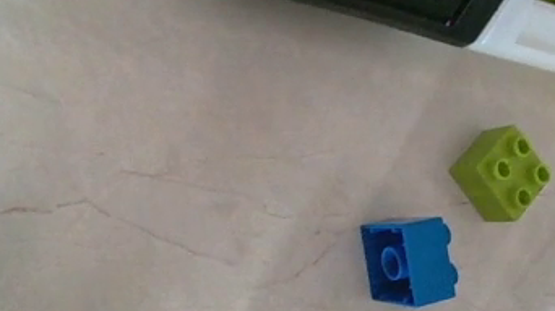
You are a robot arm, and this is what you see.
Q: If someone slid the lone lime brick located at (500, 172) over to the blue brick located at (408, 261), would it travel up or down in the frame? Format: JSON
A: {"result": "down"}
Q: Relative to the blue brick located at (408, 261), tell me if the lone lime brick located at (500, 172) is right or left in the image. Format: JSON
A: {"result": "right"}
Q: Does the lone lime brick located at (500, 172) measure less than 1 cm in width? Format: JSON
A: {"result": false}
